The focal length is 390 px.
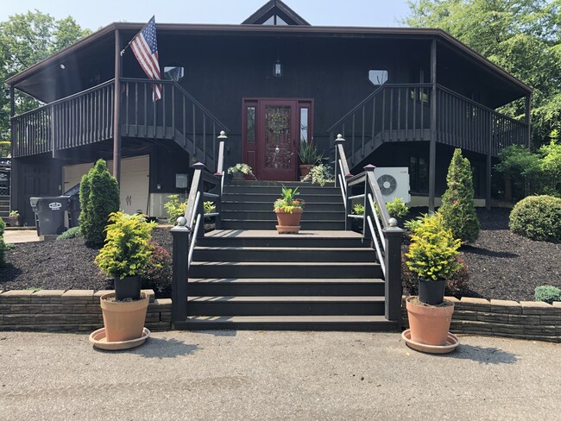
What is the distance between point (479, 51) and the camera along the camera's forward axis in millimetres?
19312

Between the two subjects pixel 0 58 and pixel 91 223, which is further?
pixel 0 58

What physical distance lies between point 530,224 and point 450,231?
4.44m

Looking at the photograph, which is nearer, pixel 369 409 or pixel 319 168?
pixel 369 409

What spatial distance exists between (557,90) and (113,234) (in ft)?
64.0

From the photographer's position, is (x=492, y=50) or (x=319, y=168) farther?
(x=492, y=50)

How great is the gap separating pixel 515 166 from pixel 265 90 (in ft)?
24.7

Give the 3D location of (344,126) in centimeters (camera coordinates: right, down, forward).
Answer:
(173, -226, 1059)

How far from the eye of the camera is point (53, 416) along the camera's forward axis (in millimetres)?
2611

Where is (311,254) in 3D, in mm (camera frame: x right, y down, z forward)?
(423, 602, 5441)

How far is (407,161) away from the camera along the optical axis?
11.6 meters

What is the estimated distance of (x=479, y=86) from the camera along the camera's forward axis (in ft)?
45.3

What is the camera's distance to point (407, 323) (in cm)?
461

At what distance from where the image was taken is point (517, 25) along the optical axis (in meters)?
18.7

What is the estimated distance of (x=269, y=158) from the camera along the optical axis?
1073 cm

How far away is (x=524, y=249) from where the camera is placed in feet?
22.6

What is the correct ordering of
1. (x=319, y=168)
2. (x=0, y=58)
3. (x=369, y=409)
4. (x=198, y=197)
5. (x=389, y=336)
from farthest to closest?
(x=0, y=58)
(x=319, y=168)
(x=198, y=197)
(x=389, y=336)
(x=369, y=409)

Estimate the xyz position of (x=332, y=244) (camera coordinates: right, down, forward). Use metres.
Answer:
(0.77, 0.51, 5.84)

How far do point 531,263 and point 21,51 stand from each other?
28.7 meters

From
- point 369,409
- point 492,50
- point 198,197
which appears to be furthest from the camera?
point 492,50

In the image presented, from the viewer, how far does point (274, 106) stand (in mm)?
10867

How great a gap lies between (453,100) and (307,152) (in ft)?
13.5

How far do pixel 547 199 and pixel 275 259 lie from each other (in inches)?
226
